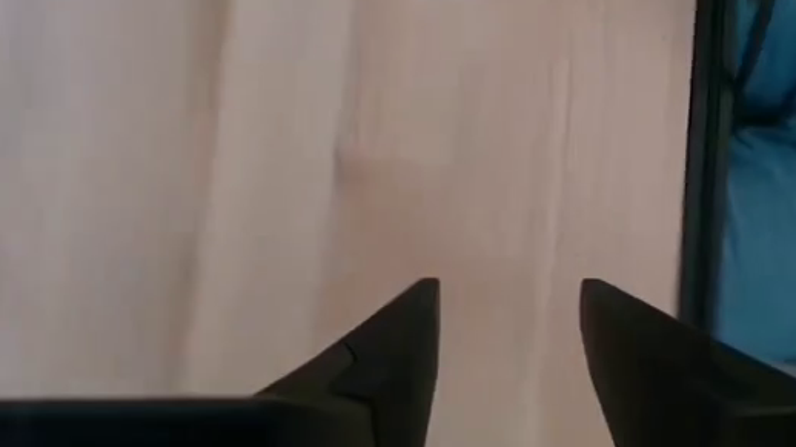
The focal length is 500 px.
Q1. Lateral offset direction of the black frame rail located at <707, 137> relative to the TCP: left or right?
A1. I'm going with right.

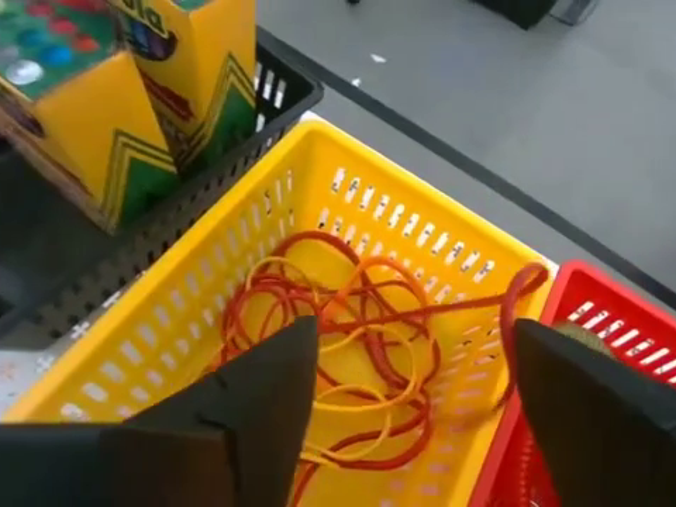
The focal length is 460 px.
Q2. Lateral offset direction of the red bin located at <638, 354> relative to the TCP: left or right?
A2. I'm going with right.

